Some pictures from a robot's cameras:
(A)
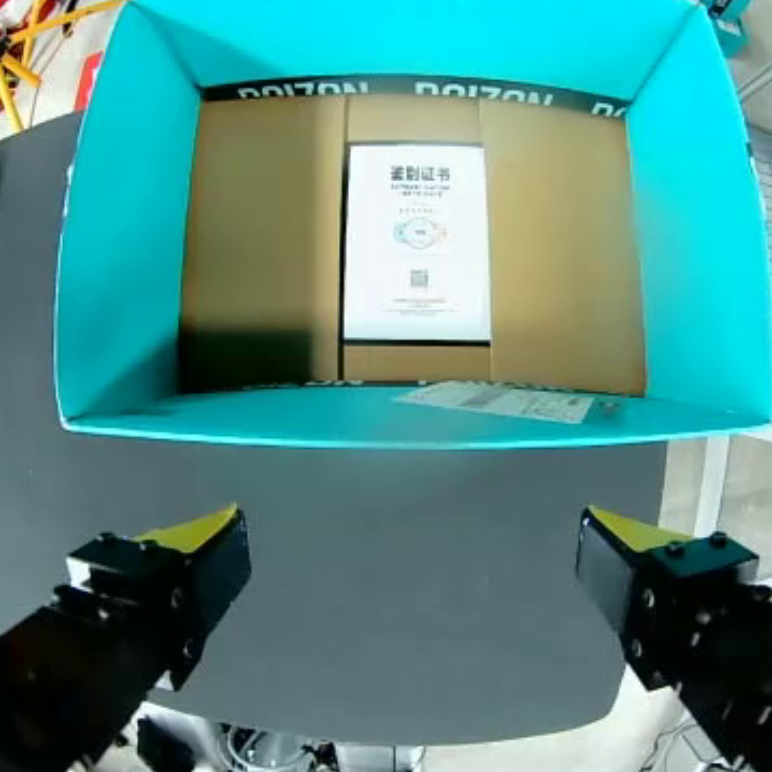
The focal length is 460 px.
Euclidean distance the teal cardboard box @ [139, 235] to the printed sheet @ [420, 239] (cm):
21.4
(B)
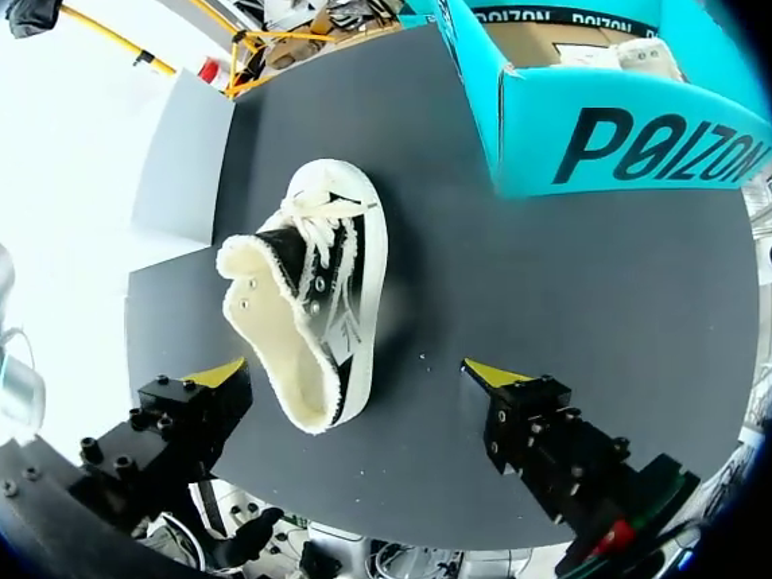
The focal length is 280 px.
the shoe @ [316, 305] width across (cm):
12.7
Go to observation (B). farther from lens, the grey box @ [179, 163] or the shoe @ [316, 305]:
grey box
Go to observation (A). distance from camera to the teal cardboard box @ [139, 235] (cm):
26.8
